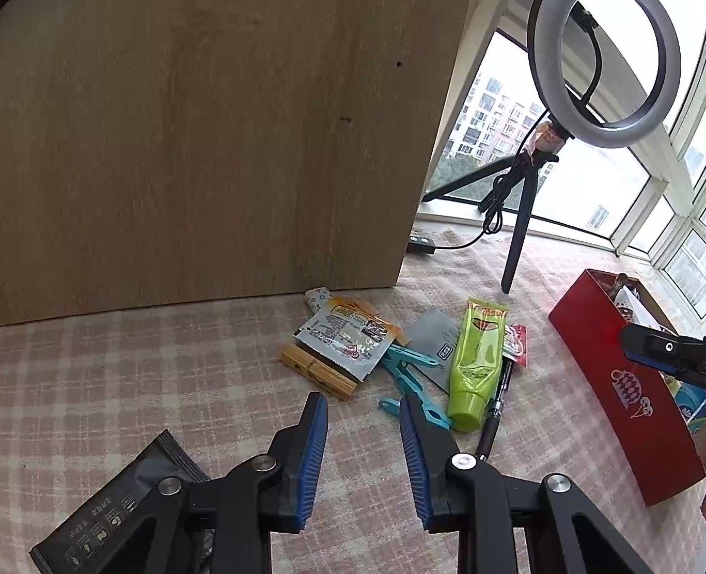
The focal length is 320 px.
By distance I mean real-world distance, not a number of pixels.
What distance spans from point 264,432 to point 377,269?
177 mm

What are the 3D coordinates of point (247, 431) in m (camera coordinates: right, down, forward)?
(-0.068, 0.090, 0.178)

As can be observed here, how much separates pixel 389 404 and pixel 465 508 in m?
0.155

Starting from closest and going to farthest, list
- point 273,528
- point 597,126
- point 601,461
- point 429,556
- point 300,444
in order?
point 273,528 < point 300,444 < point 429,556 < point 601,461 < point 597,126

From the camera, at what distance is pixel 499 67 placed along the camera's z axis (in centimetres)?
33.6

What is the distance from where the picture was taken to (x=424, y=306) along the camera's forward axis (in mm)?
310

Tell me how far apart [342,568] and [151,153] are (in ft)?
0.926

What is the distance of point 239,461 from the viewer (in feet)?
0.530

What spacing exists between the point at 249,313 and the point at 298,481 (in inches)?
7.62

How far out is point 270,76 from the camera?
6.77 inches

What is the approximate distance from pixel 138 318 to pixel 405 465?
231mm

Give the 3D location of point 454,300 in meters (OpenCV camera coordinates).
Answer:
(0.107, 0.014, 0.324)

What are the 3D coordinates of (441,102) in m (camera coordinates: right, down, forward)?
(0.071, -0.155, 0.224)

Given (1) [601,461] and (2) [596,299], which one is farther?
(2) [596,299]

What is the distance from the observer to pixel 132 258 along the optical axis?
197mm

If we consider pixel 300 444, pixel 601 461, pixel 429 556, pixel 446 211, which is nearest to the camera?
pixel 300 444

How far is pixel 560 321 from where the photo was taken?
0.346 m

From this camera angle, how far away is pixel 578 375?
29.8 cm

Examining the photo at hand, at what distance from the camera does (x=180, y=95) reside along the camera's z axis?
0.508 ft

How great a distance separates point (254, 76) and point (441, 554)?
330 mm

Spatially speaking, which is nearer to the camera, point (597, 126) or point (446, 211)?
point (597, 126)

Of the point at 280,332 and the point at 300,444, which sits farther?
the point at 280,332

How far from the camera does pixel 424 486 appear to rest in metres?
0.067
